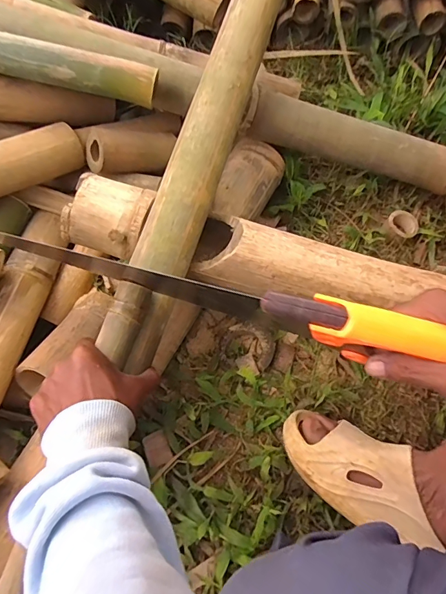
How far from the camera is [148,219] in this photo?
18.77 inches

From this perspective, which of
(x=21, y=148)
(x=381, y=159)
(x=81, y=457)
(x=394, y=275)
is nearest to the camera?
(x=81, y=457)

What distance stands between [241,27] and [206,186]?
0.690ft

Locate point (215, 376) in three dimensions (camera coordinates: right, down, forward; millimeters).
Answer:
(-9, 111, 599)

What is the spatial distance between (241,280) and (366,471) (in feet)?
0.83

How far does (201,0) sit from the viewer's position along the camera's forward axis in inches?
25.16

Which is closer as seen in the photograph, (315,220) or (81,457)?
(81,457)

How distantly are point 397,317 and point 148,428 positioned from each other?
37.3 centimetres

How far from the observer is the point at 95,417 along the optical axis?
36.4 centimetres

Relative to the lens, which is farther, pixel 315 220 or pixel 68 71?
pixel 315 220

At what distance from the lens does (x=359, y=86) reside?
76.9 centimetres

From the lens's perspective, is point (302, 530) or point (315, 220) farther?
point (315, 220)

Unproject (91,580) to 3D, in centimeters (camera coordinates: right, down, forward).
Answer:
(-7.6, 16.5, 25.5)

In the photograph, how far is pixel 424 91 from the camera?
0.76 m

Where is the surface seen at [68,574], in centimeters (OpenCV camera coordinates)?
(-9.3, 16.6, 26.3)

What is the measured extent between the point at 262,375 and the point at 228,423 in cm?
7.9

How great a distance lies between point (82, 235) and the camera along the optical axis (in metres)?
0.50

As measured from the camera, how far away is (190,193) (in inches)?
18.65

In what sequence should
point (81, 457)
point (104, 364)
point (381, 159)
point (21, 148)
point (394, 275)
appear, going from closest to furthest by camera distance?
point (81, 457) < point (104, 364) < point (394, 275) < point (21, 148) < point (381, 159)

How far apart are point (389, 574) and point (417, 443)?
437 mm

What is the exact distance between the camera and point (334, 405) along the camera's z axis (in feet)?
1.89

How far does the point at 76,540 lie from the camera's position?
27.8cm

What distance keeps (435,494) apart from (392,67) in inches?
28.89
